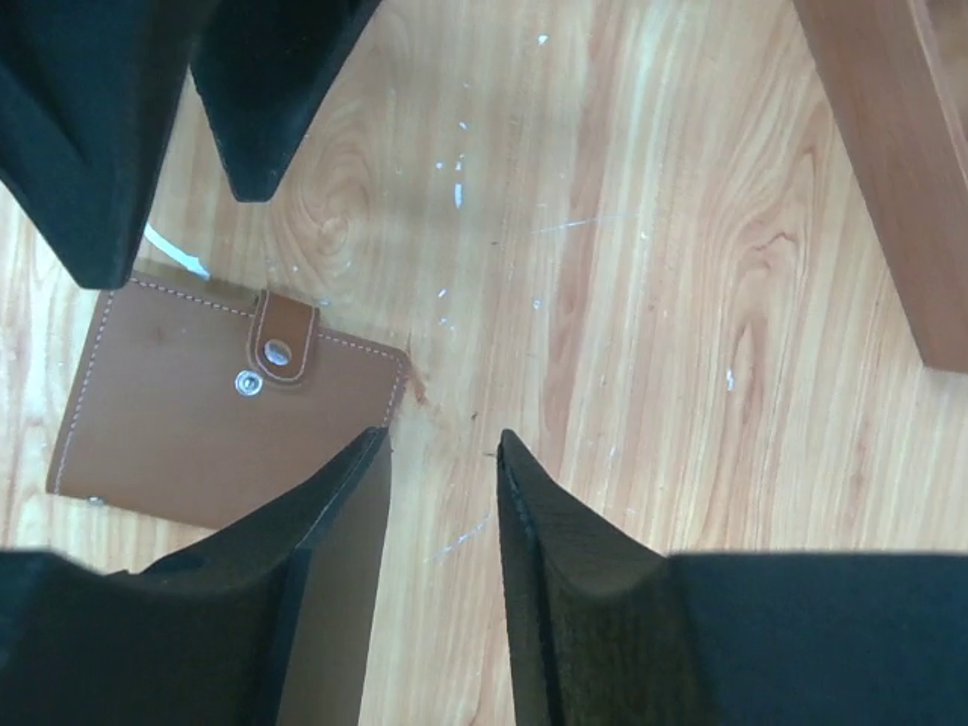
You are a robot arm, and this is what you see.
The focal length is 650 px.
Distance from the claw tips to the brown leather card holder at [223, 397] is estimated at 105 millimetres.
